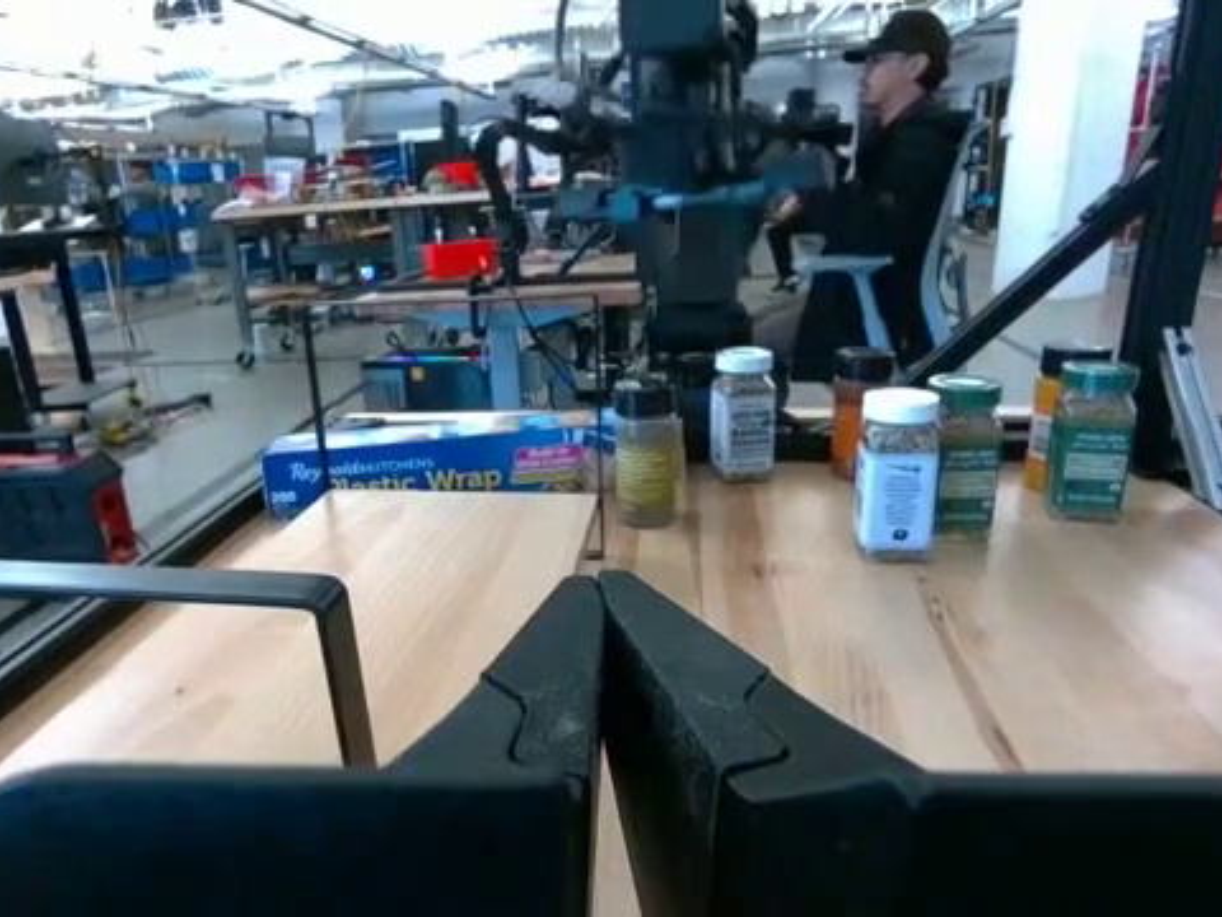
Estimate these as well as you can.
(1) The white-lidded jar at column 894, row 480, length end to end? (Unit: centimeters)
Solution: 11.1
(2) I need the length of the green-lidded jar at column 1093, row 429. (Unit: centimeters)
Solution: 11.1
